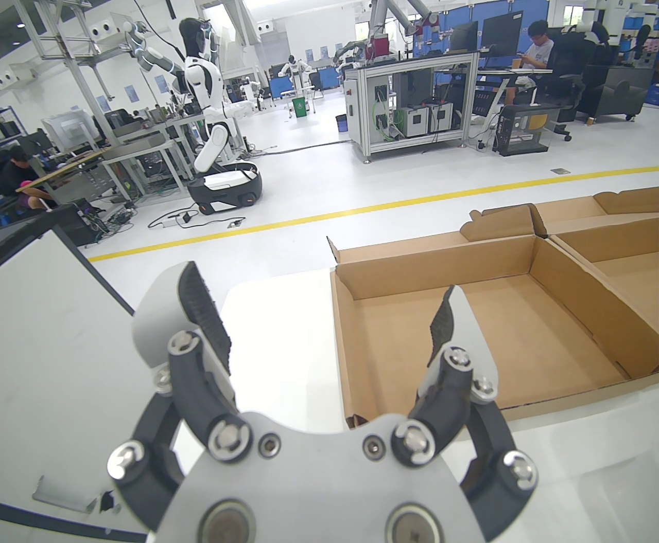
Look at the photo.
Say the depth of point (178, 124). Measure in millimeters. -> 2909 millimeters.
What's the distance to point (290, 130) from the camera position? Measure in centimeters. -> 459.6 centimeters.
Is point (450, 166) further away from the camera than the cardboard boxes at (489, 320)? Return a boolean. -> True
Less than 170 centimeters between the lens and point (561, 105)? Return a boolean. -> False
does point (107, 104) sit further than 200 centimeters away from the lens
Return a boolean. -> True
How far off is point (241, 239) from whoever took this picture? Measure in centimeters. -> 201.3 centimeters.
